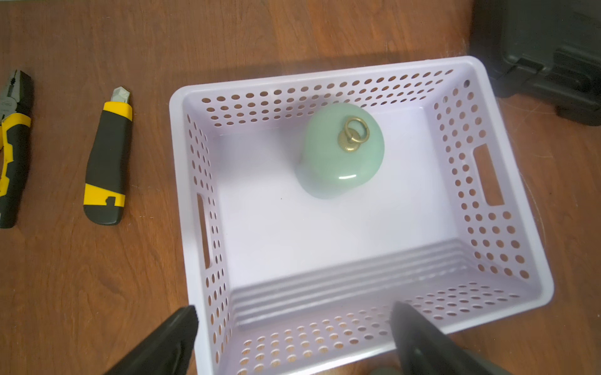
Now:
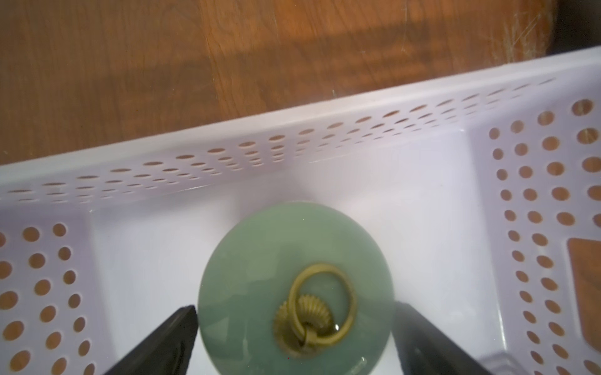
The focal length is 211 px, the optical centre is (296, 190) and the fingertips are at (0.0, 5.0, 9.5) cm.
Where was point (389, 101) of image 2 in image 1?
[378, 70]
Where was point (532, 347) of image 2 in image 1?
[467, 225]
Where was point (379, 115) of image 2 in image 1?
[375, 79]
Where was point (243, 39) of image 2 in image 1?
[299, 55]
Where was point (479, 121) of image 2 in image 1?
[428, 100]
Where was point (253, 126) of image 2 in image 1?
[311, 77]
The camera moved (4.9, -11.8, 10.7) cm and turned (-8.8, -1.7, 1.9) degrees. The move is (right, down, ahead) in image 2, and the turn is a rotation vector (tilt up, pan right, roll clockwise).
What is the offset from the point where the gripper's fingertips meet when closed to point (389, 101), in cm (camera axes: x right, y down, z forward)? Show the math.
Same point in image 1: (378, 70)
Lens distortion: small, but non-square pixels can throw off triangulation
Estimated depth: about 9.6 cm
Right of the camera: about 4.2 cm
Down from the camera: about -3.8 cm
From the fingertips = (right, down, depth) - fingertips = (4.2, -3.8, 9.6) - (0.0, 5.0, 9.5) = (4.2, -8.8, 0.1) cm
Between the fingers? no
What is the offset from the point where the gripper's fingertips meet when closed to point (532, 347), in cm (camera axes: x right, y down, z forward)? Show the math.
Same point in image 1: (467, 225)
Lens distortion: small
Without the rotation = (467, 225) rotated by (8.8, 1.7, -1.9) degrees = (476, 187)
Shift in y = 187 - 347 = -160 px
Pixels from centre = 187 - 190 = -3 px
Depth = (focal length * move down - pixels from centre * move ahead) / shift = (211 * (-11.8) - (-3) * 10.7) / (-160) = (-2489.8 - (-32.1)) / (-160) = -2457.7 / (-160) = 15.4 cm
Right of the camera: about 17.3 cm
Down from the camera: about 10.8 cm
From the fingertips = (right, down, depth) - fingertips = (17.3, 10.8, 15.4) - (0.0, 5.0, 9.5) = (17.3, 5.8, 5.9) cm
Between the fingers? no
